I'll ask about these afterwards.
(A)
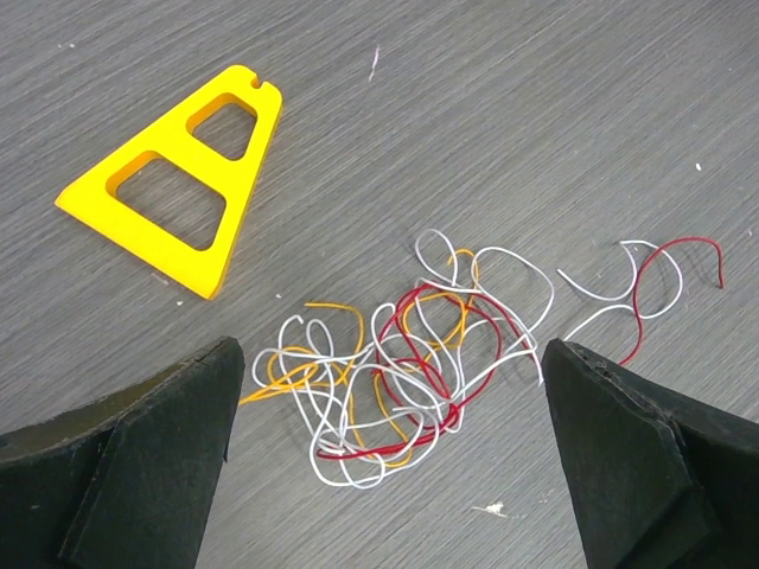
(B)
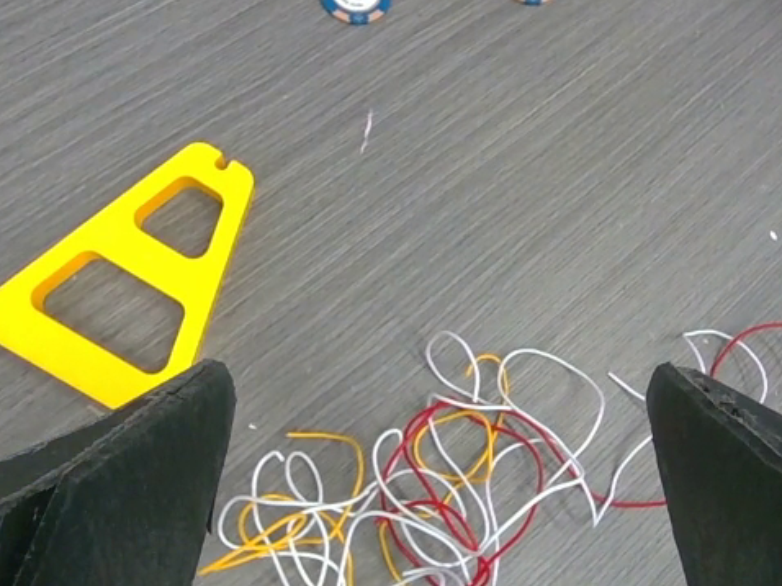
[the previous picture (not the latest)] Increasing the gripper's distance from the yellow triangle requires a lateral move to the right.
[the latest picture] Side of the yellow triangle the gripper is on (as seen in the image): right
